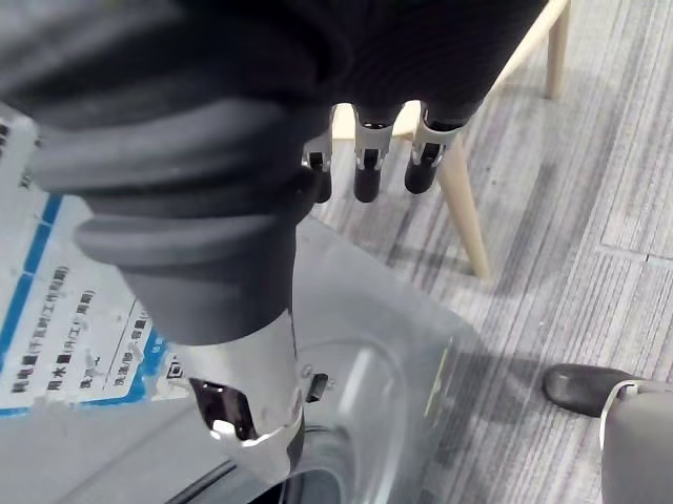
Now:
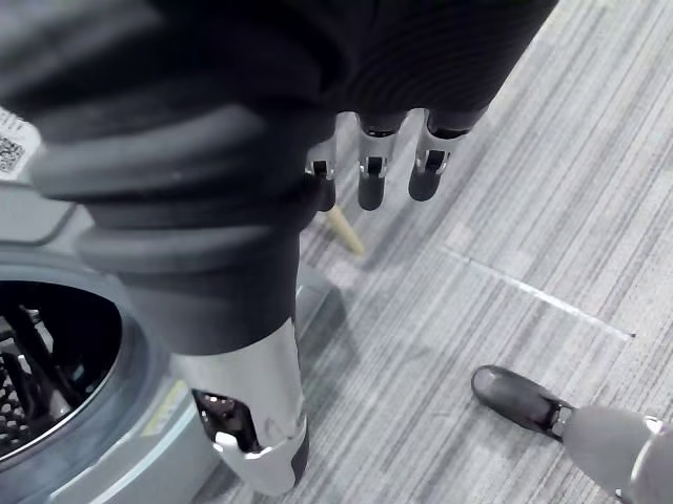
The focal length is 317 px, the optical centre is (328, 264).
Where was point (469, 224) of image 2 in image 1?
[629, 212]
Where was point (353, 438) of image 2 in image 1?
out of view
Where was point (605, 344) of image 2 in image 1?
out of view
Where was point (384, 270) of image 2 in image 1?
[527, 291]
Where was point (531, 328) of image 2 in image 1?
out of view
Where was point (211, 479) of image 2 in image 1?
out of view
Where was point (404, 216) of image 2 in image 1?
[530, 219]
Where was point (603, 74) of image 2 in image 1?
out of view
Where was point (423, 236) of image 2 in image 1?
[569, 239]
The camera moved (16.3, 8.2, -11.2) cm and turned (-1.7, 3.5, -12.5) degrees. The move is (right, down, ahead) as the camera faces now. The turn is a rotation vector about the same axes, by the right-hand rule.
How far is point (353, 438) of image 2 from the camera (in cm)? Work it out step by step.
Match in image 1: out of view, so can't triangulate
Estimated depth: about 57.7 cm
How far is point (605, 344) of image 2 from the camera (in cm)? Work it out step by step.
Match in image 1: out of view, so can't triangulate
Estimated depth: about 49.0 cm
